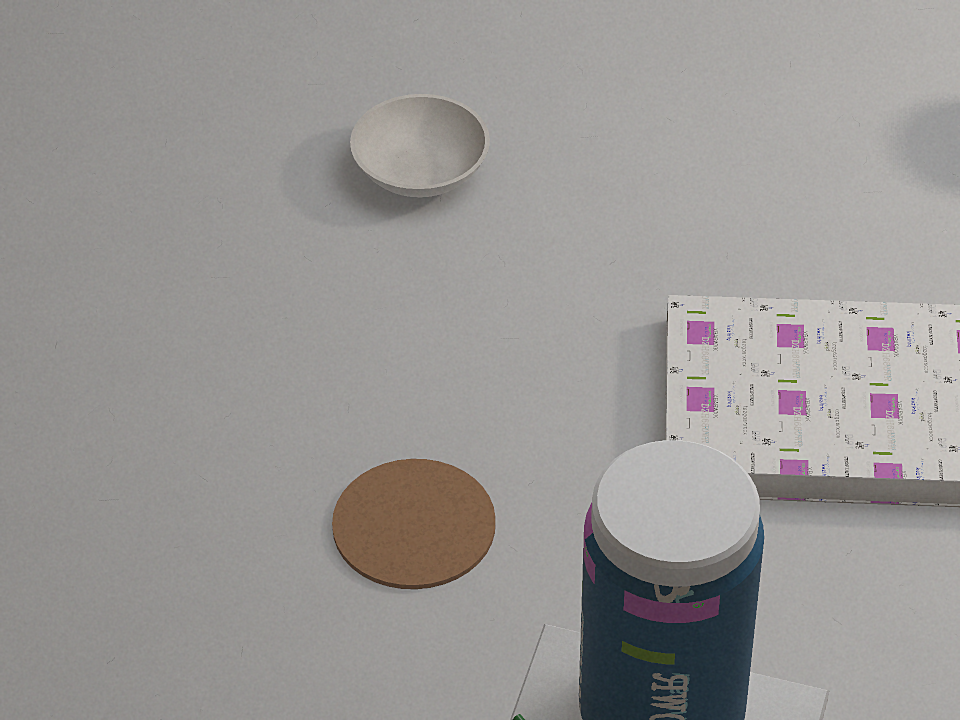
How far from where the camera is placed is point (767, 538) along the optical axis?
1.620m

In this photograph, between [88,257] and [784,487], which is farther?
[88,257]

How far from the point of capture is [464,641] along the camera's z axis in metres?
1.571

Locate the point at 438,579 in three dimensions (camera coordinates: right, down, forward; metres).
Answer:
(-0.024, 0.125, 1.596)

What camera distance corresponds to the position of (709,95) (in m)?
1.879

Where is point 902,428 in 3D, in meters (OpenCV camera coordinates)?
(0.248, 0.040, 1.644)

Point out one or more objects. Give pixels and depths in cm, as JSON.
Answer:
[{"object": "coaster", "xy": [414, 523], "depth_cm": 162.4}, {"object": "jar", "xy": [669, 586], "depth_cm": 110.9}]

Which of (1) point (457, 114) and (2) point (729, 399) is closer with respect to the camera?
(2) point (729, 399)

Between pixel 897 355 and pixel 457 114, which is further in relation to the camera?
pixel 457 114

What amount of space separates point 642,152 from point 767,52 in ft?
0.437

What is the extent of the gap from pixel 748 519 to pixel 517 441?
0.566 meters

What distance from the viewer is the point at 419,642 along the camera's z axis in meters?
1.571

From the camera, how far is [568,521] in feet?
5.345

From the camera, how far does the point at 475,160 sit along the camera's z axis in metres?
1.814

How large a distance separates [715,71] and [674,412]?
0.334 metres

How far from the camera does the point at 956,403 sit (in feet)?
5.438

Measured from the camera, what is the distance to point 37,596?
5.232 feet

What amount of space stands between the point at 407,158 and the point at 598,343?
0.665 ft
